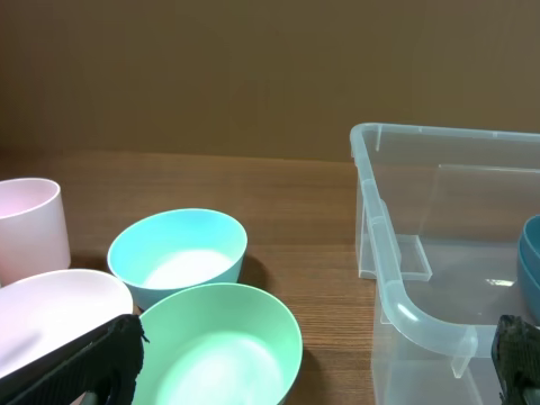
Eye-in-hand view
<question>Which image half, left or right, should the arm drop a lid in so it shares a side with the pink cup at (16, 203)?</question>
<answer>left</answer>
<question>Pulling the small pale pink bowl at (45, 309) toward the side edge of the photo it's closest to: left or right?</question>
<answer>left</answer>
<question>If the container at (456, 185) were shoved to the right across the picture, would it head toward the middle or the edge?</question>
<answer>the edge</answer>
